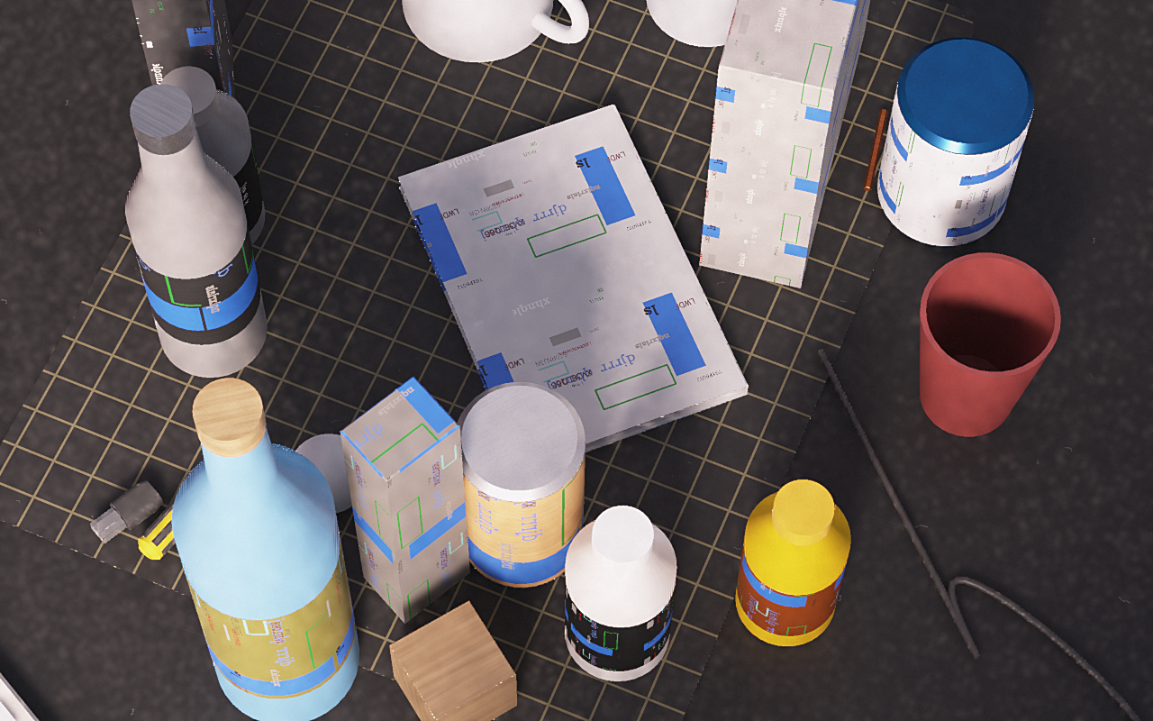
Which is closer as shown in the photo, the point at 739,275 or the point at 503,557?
the point at 503,557

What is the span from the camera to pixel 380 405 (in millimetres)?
1323

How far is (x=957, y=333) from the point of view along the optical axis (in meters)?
1.522

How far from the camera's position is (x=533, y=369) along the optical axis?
1.526m

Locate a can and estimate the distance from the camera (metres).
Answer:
[522, 482], 1.375 metres

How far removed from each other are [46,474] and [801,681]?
422 mm

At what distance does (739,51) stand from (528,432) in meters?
0.217

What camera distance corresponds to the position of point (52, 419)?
1.523 m

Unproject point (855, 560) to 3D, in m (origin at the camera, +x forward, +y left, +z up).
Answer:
(1.491, -0.150, -0.107)

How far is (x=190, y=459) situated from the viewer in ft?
4.963

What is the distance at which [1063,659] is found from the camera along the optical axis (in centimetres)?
146.7

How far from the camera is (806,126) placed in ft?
4.631

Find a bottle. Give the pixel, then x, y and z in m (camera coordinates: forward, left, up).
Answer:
(792, 564), at (1.384, -0.107, -0.102)

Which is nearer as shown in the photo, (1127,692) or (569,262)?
(1127,692)

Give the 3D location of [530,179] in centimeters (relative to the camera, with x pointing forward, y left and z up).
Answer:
(157.9, 2.6, 10.3)

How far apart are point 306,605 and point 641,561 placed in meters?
0.165

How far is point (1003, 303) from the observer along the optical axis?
149.4cm

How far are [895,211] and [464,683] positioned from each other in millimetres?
376

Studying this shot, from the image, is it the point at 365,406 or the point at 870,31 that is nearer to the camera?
the point at 365,406
